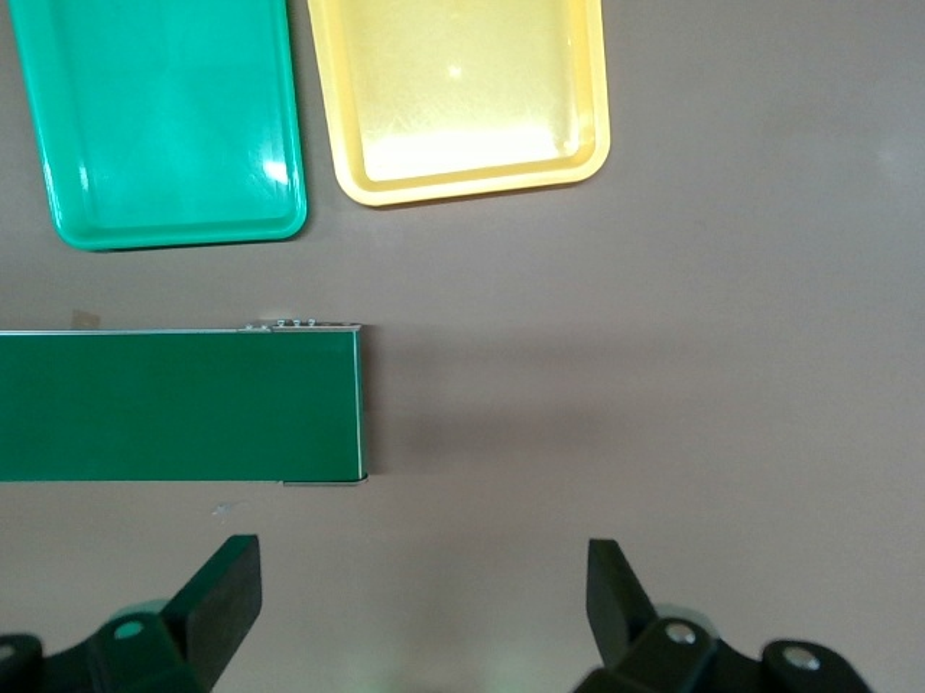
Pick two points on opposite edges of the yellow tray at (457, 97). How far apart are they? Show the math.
Real span ≈ 26.5 cm
Edges: (326, 103), (606, 86)
Span in the image = √((606 − 326)² + (103 − 86)²) = 281 px
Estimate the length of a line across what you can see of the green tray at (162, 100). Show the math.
Real span ≈ 24.8 cm
Edges: (35, 126), (295, 111)
Span in the image = √((295 − 35)² + (126 − 111)²) = 260 px
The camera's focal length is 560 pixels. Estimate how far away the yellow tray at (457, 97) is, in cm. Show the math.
Distance = focal length × real span / span in the image = 560 × 26.5 / 281 = 52.8 cm
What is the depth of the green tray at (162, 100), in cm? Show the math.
Distance = focal length × real span / span in the image = 560 × 24.8 / 260 = 53.4 cm
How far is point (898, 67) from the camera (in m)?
0.538
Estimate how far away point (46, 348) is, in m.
0.526
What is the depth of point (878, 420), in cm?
60.9
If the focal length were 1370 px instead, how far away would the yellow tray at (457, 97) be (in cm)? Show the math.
Distance = focal length × real span / span in the image = 1370 × 26.5 / 281 = 129.2 cm
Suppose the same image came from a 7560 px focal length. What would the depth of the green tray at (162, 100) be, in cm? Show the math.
Distance = focal length × real span / span in the image = 7560 × 24.8 / 260 = 721.1 cm
